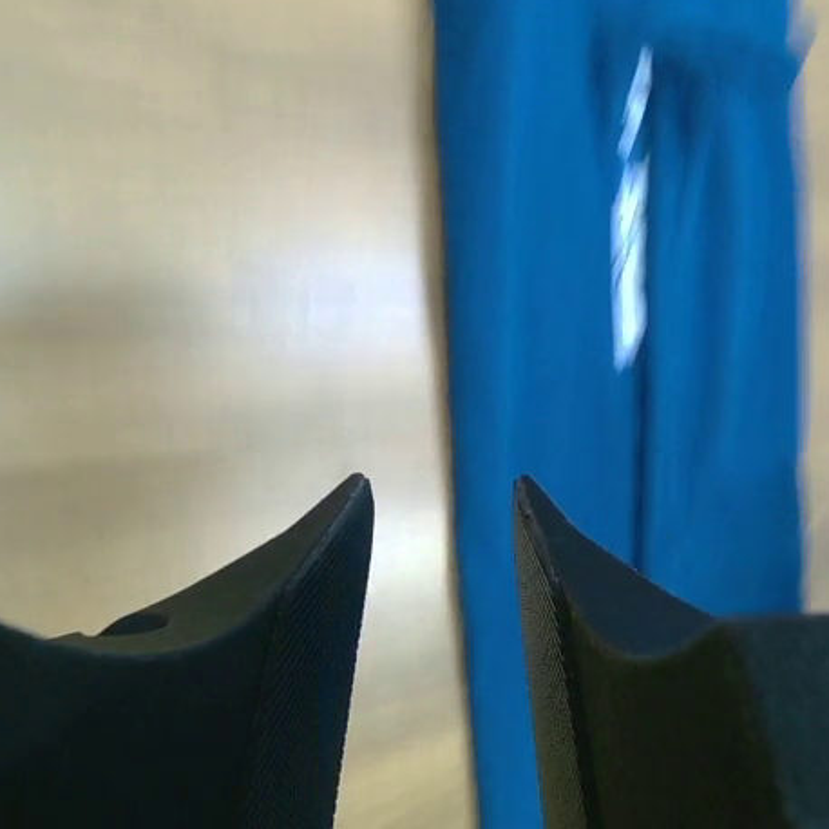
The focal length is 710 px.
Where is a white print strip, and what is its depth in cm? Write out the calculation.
Pixel: (630, 209)
Endpoints: (626, 366), (633, 80)
Apparent span = sqrt((633 - 626)^2 + (366 - 80)^2) = 286 px
Real span ≈ 11.7 cm
Depth = focal length * real span / apparent span = 710 * 11.7 / 286 = 29.0 cm
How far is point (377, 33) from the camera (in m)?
0.237
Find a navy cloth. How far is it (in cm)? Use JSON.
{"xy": [663, 435], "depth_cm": 31.4}
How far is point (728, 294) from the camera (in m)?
0.331
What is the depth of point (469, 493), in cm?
26.8
